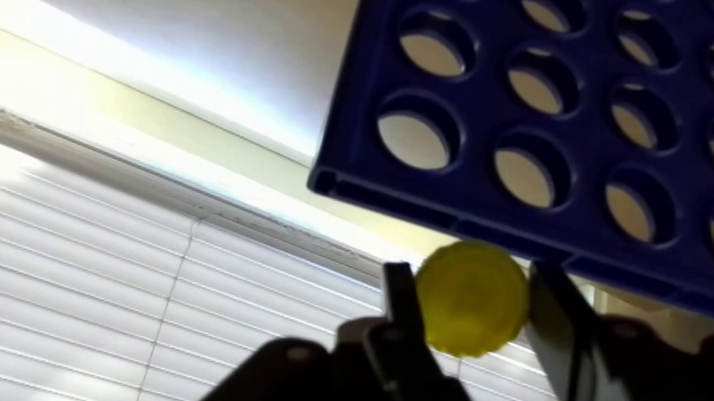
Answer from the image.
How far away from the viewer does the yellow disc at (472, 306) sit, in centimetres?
15.4 cm
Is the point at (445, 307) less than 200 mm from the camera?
yes
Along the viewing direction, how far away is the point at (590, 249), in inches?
6.9 in
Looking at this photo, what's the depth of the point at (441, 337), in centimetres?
15.3 cm
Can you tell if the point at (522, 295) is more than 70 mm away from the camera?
yes
